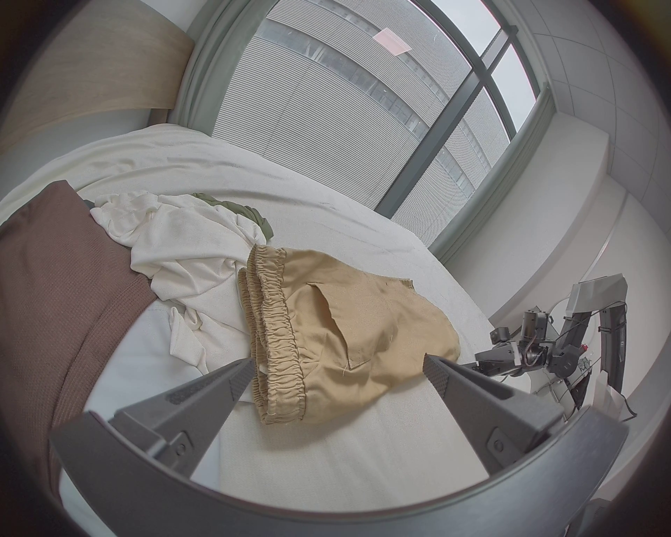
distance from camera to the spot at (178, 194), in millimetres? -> About 258 mm
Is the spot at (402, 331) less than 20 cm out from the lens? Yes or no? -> No
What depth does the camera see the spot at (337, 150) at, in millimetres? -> About 1056 mm
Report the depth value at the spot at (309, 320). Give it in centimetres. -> About 18.0 cm
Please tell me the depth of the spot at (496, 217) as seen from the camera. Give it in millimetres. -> About 1456 mm
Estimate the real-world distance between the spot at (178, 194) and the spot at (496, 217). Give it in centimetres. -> About 235.2 cm
